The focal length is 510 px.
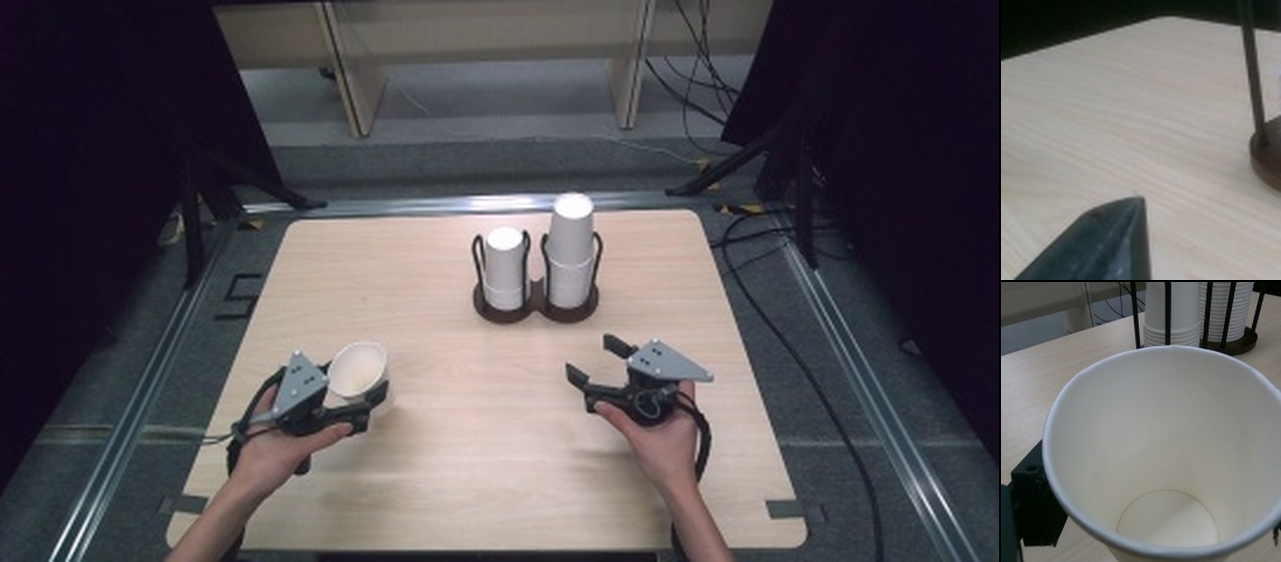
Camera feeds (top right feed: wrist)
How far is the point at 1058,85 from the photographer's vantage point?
0.50 m

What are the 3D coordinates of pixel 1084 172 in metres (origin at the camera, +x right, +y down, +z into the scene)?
(-0.032, 0.021, 0.332)

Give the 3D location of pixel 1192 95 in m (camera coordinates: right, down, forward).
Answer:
(0.042, -0.036, 0.422)

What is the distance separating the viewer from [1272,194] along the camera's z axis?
0.875ft

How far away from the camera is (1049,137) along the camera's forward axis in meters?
0.39

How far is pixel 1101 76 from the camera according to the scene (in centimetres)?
50.8

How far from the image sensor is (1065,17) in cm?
106.7

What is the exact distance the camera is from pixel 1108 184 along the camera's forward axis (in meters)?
0.31

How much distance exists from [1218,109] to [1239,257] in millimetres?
179

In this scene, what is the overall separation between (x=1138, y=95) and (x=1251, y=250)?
0.24m

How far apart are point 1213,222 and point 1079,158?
125 mm

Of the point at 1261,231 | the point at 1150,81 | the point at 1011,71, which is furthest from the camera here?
the point at 1011,71

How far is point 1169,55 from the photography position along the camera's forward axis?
1.750 ft

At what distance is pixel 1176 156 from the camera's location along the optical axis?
1.079 feet

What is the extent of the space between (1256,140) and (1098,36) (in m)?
0.39

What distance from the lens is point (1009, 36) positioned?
3.293ft

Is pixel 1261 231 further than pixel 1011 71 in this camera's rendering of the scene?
No

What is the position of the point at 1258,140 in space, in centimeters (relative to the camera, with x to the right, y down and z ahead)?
(6.7, 0.0, 29.1)

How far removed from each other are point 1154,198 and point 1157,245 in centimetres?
4.3

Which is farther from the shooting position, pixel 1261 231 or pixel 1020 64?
pixel 1020 64

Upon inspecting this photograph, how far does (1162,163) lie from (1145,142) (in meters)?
0.04

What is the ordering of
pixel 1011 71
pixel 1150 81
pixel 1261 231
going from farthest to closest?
pixel 1011 71 > pixel 1150 81 > pixel 1261 231
